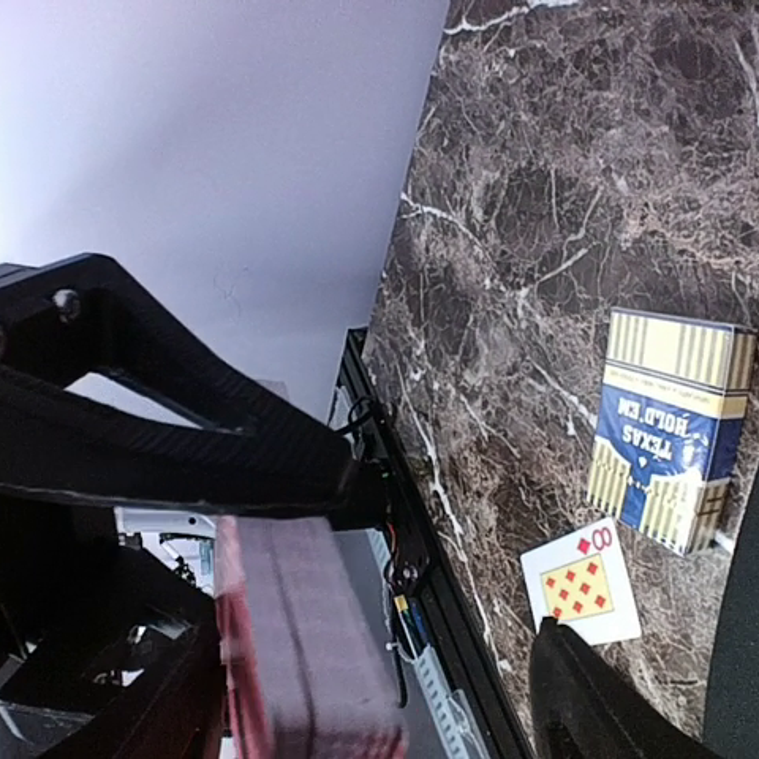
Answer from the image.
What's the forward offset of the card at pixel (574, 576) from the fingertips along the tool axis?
5.3 in along the approach axis.
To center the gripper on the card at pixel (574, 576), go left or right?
Easy: right.
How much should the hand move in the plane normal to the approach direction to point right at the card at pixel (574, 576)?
Go 4.2 in right and 4.8 in down.
